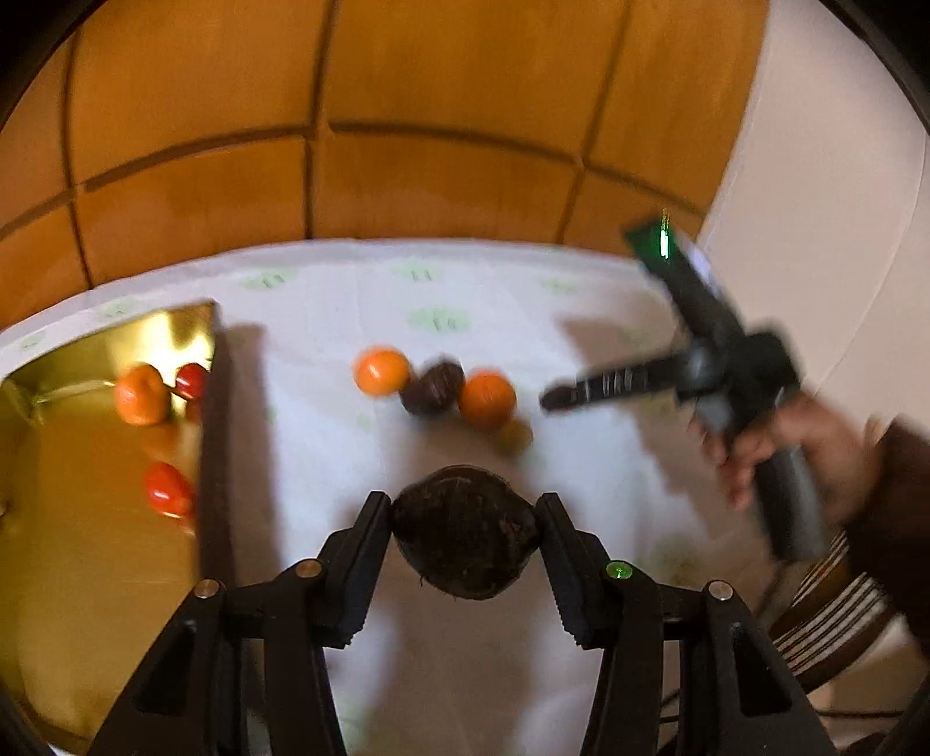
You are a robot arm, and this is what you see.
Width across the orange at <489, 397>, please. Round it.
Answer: 4 cm
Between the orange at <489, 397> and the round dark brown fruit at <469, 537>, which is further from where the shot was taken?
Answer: the orange
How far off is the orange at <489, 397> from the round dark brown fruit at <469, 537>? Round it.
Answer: 14 cm
